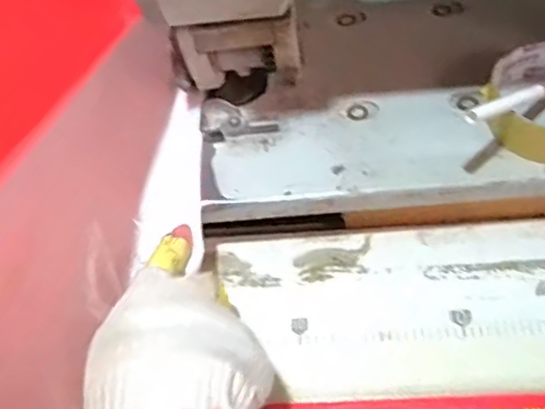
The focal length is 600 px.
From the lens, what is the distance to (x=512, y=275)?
0.379 meters

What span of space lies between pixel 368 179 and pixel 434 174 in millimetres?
42

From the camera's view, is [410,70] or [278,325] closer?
[278,325]

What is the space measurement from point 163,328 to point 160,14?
17.3 cm

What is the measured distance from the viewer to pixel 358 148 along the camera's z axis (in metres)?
0.385

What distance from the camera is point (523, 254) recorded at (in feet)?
1.264

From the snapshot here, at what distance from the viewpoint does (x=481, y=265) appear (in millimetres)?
385

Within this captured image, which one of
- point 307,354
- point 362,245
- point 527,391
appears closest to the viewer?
point 527,391

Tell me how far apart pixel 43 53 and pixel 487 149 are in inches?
10.67

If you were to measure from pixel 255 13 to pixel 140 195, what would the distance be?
0.442 feet

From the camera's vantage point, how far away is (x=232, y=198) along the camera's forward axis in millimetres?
378

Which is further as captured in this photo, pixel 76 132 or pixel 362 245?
pixel 362 245

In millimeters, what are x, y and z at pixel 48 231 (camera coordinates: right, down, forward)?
(-133, 16, 367)

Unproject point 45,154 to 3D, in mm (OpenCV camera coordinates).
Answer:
(-133, -30, 360)

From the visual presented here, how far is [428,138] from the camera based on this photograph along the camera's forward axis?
38.3 centimetres

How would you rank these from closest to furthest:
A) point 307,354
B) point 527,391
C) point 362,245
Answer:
point 527,391 < point 307,354 < point 362,245

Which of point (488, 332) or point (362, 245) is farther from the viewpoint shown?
point (362, 245)

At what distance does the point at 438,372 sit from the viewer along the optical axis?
1.134 feet

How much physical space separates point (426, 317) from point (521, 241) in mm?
85

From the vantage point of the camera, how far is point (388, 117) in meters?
0.397

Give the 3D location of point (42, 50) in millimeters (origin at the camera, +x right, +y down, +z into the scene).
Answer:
(-129, -87, 345)

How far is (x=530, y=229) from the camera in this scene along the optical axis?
0.395 metres

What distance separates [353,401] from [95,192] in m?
0.199
